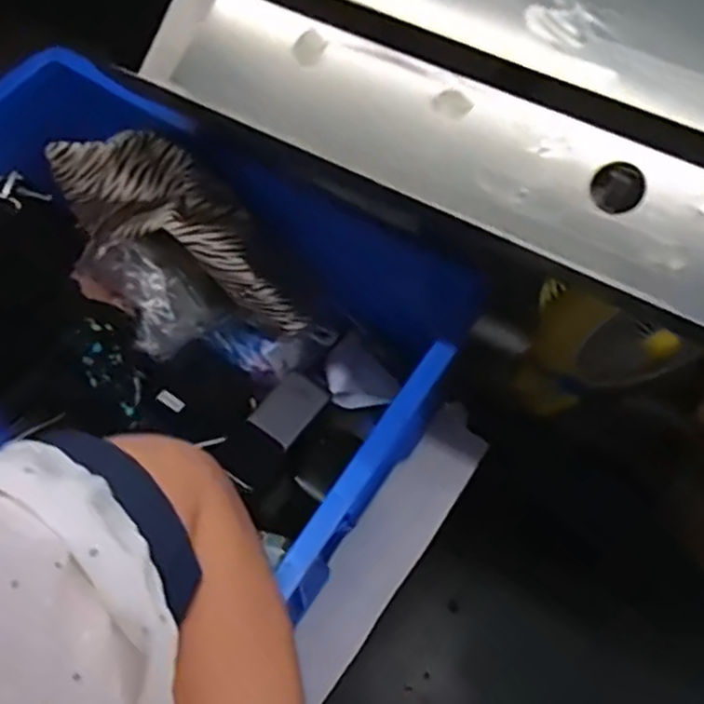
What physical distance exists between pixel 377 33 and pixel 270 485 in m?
0.406

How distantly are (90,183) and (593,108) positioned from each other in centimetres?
41.3

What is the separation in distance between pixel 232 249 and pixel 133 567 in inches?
16.19

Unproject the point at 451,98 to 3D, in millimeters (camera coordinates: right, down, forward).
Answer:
(78, -200, 562)

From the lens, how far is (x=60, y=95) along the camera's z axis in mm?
712

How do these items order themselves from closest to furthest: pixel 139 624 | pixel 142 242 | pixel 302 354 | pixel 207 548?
pixel 139 624, pixel 207 548, pixel 142 242, pixel 302 354

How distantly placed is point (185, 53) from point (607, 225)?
0.380m

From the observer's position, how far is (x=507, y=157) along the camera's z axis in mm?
546

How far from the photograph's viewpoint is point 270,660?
300 millimetres

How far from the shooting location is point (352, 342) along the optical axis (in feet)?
2.429

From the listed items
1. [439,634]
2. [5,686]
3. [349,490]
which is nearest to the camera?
[5,686]

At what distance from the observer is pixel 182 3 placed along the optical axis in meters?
0.615

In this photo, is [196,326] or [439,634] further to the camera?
[439,634]

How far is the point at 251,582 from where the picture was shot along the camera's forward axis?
31.0cm

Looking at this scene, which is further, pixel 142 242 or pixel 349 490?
pixel 142 242

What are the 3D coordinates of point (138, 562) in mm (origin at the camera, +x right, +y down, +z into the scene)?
(-74, 73, 246)

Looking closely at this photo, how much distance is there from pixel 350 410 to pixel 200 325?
0.170 meters

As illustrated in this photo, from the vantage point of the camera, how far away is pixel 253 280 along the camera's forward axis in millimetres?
635

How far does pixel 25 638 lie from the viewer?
19.8 centimetres

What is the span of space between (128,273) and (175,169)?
0.100 meters

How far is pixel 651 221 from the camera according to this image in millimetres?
521

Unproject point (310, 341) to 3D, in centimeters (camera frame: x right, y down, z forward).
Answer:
(-4.1, -1.1, 70.2)
